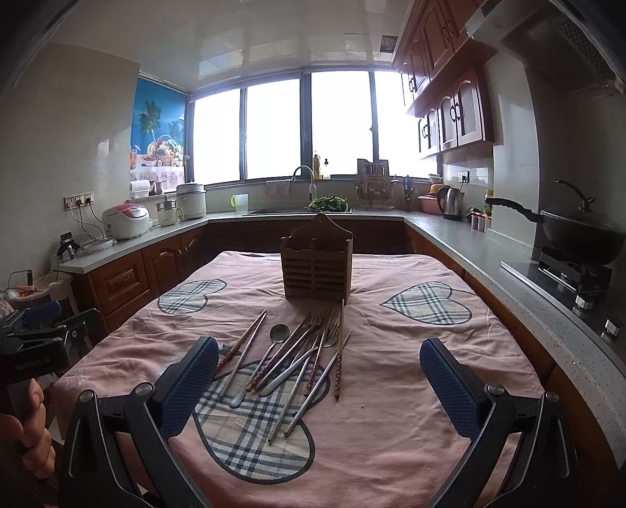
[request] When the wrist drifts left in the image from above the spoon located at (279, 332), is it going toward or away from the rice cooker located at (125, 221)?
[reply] toward
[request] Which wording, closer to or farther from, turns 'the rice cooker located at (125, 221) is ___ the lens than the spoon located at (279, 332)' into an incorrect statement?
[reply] closer to
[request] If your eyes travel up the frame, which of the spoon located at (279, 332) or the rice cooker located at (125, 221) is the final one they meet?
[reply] the rice cooker
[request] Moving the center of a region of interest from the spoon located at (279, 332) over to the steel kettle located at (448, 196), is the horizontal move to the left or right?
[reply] right
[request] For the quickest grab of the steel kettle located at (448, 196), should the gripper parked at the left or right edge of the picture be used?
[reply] right
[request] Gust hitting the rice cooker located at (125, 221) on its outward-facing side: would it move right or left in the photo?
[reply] right
